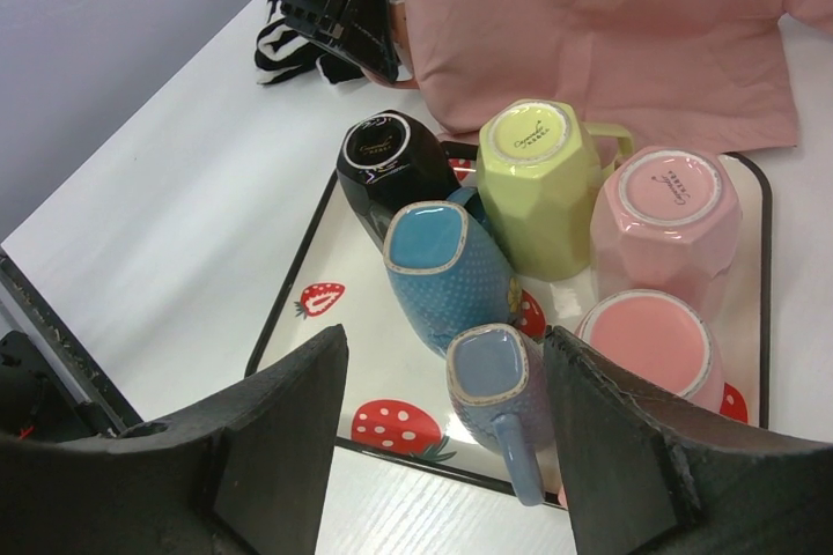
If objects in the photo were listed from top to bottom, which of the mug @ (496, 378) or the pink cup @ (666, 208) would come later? The mug.
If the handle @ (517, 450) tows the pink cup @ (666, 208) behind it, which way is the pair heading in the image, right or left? Left.
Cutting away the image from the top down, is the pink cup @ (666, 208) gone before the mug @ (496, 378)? Yes.
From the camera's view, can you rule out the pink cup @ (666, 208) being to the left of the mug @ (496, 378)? Yes.
